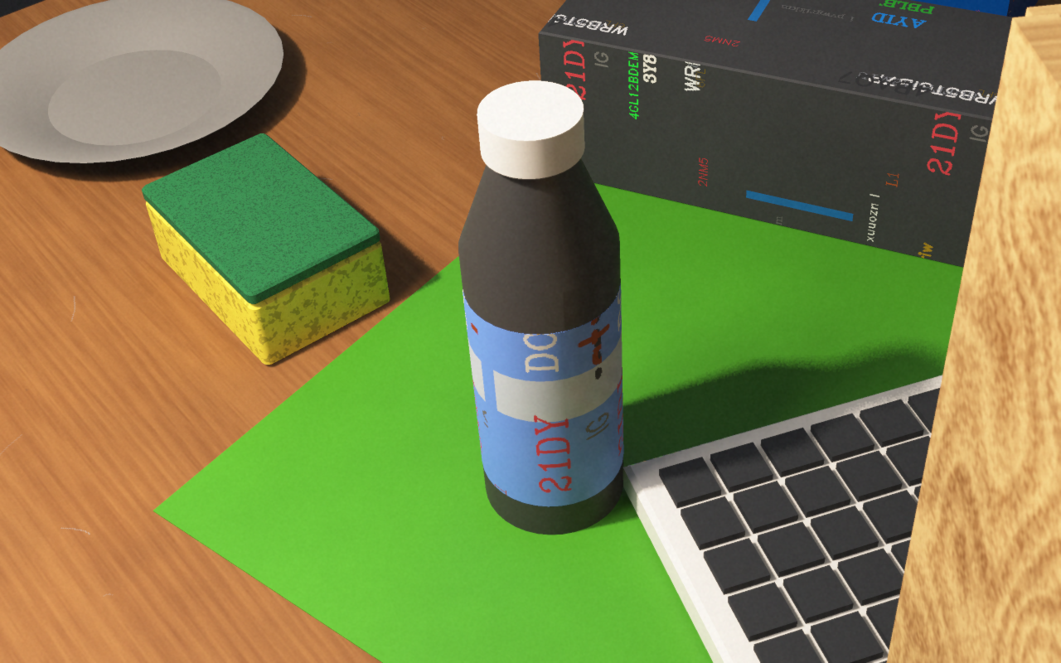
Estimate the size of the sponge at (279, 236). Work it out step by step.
Physical span ≈ 7.6 cm
Edge pixels: (188, 285), (346, 201)
Span in pixels = √((346 − 188)² + (285 − 201)²) = 179 px
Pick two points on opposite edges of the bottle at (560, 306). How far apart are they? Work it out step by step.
Physical span ≈ 4.8 cm
Edge pixels: (465, 309), (620, 305)
Span in pixels = √((620 − 465)² + (309 − 305)²) = 155 px
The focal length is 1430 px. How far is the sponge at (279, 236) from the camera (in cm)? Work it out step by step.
Depth = focal length × physical span ÷ span in pixels = 1430 × 7.6 ÷ 179 = 60.7 cm
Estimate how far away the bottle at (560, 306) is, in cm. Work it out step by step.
Depth = focal length × physical span ÷ span in pixels = 1430 × 4.8 ÷ 155 = 44.3 cm
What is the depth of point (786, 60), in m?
0.57
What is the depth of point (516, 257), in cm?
41.3
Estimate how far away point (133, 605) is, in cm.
47.9
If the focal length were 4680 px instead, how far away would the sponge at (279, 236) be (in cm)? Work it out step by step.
Depth = focal length × physical span ÷ span in pixels = 4680 × 7.6 ÷ 179 = 198.7 cm
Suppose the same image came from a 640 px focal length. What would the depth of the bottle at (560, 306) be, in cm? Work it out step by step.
Depth = focal length × physical span ÷ span in pixels = 640 × 4.8 ÷ 155 = 19.8 cm
